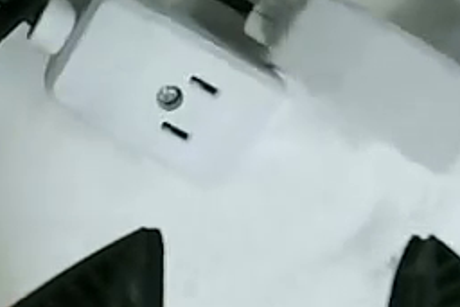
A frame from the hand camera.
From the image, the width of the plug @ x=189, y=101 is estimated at 0.03 m.
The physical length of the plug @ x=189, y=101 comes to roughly 0.05 m.
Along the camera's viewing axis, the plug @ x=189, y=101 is 0.18 m out.
